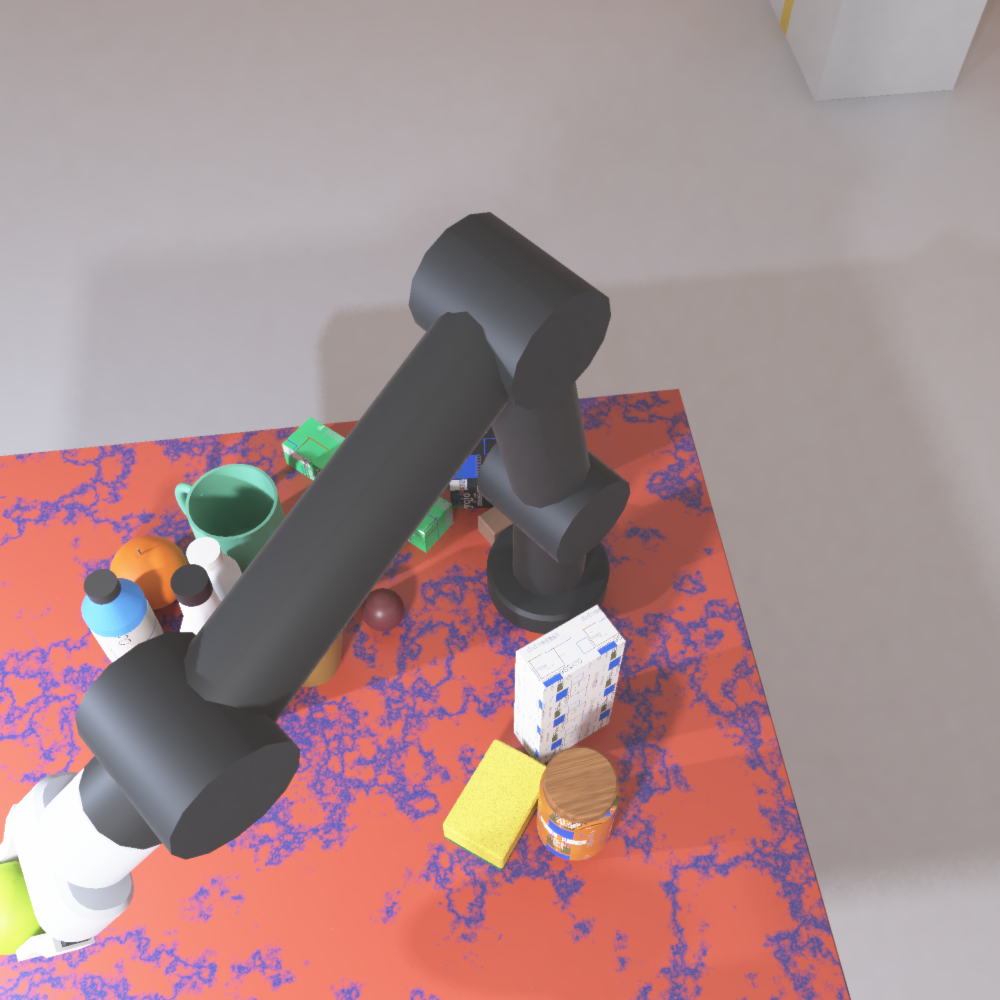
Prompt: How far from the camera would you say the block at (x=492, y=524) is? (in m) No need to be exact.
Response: 1.16 m

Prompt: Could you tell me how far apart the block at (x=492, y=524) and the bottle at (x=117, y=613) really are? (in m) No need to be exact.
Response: 0.38 m

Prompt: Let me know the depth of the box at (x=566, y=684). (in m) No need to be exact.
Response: 0.92 m

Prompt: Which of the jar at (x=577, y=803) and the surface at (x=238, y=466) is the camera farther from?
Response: the surface at (x=238, y=466)

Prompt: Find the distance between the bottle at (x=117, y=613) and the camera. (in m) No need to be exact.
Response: 1.02 m

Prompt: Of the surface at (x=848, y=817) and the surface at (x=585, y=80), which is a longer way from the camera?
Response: the surface at (x=585, y=80)

